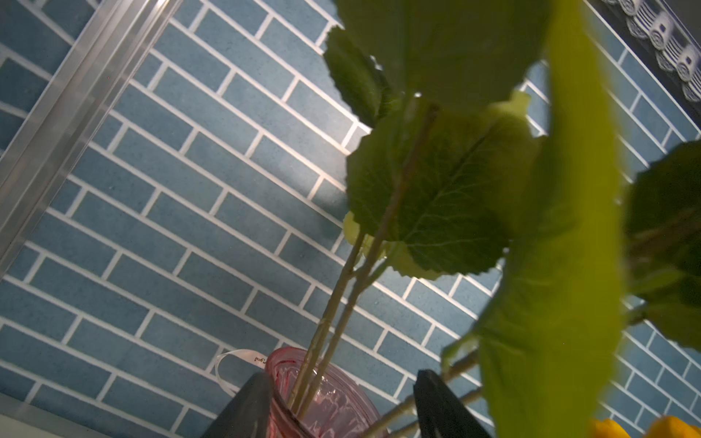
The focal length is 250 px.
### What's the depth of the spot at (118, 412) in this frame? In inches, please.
11.4 inches.

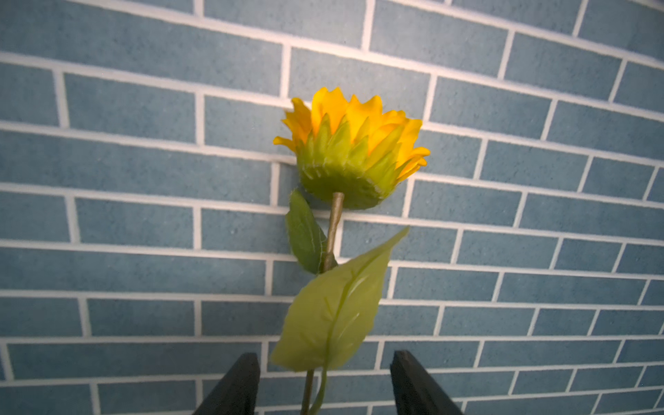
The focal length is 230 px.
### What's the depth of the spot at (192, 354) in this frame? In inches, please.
8.8 inches.

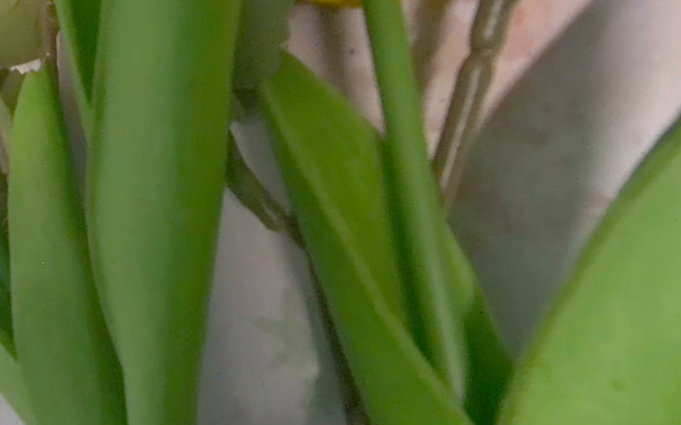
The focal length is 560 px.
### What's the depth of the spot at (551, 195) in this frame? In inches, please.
3.5 inches.

